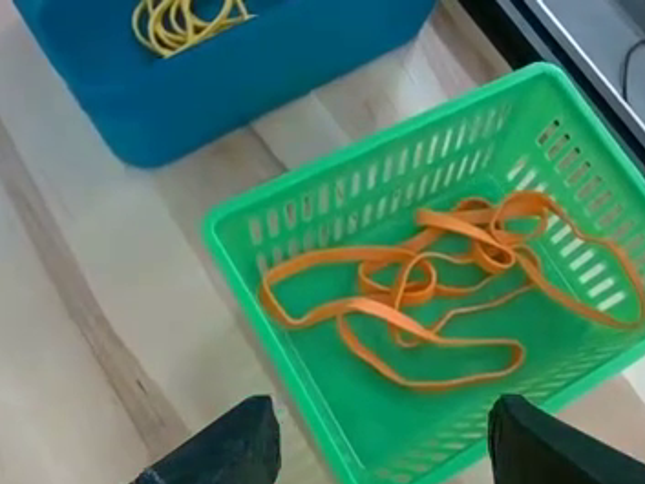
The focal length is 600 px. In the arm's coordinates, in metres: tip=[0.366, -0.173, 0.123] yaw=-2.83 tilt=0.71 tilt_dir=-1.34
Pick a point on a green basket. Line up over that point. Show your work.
Green basket: at (516, 137)
Spot straight below the gripper: (355, 467)
Gap right in the picture: about 0.071 m
Gap up in the picture: about 0.140 m
Picture right, in the arm's axes = (cos(yaw), sin(yaw)) = (cos(-2.83), sin(-2.83)) = (-0.952, -0.307)
Picture up, in the arm's axes = (-sin(yaw), cos(yaw)) = (0.307, -0.952)
Move = gap right * picture right + gap up * picture up = 0.071 * (-0.952, -0.307) + 0.140 * (0.307, -0.952) = (-0.025, -0.155) m
Target = tip + move = (0.366, -0.173) + (-0.025, -0.155) = (0.341, -0.328) m
Distance to move = sqrt((-0.025)^2 + (-0.155)^2) = 0.157 m
Lined up before moving (within 0.02 m)? 0.157 >= 0.02, so no
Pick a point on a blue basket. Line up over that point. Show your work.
Blue basket: at (163, 106)
Spot straight below the gripper: (355, 467)
Gap right in the picture: about -0.072 m
Gap up in the picture: about 0.133 m
Picture right, in the arm's axes = (cos(yaw), sin(yaw)) = (cos(-2.83), sin(-2.83)) = (-0.952, -0.307)
Picture up, in the arm's axes = (-sin(yaw), cos(yaw)) = (0.307, -0.952)
Move = gap right * picture right + gap up * picture up = -0.072 * (-0.952, -0.307) + 0.133 * (0.307, -0.952) = (0.109, -0.105) m
Target = tip + move = (0.366, -0.173) + (0.109, -0.105) = (0.475, -0.278) m
Distance to move = sqrt(0.109^2 + (-0.105)^2) = 0.151 m
Lined up before moving (within 0.02 m)? 0.151 >= 0.02, so no
